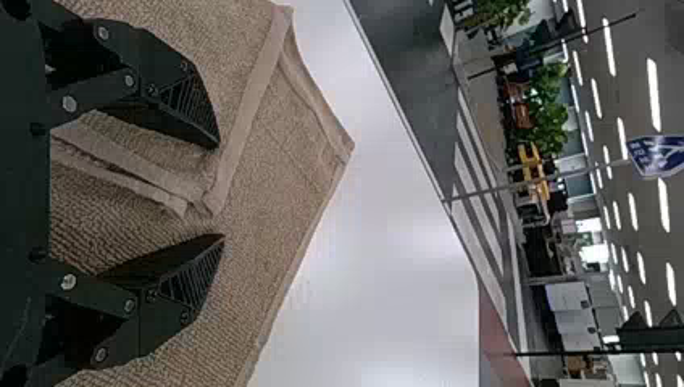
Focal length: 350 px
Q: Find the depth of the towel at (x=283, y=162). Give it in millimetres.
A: 259 millimetres
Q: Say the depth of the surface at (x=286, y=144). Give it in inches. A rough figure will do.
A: 10 inches
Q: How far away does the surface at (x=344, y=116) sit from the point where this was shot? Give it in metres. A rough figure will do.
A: 0.37 metres
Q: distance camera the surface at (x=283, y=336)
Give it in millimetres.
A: 230 millimetres
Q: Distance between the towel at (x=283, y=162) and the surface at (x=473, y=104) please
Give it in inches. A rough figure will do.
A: 280 inches
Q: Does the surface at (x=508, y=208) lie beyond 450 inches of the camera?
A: no
